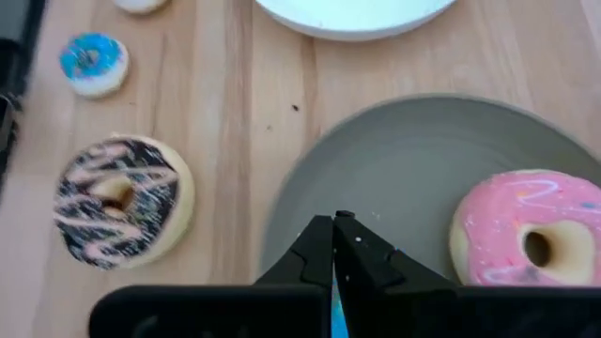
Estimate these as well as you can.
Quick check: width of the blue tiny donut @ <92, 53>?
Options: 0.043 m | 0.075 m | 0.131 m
0.043 m
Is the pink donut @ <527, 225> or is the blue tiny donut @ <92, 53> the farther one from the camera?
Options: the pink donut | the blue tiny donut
the blue tiny donut
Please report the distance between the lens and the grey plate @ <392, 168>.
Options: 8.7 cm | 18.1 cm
18.1 cm
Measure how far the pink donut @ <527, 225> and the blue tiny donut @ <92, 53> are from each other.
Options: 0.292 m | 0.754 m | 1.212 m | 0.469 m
0.292 m
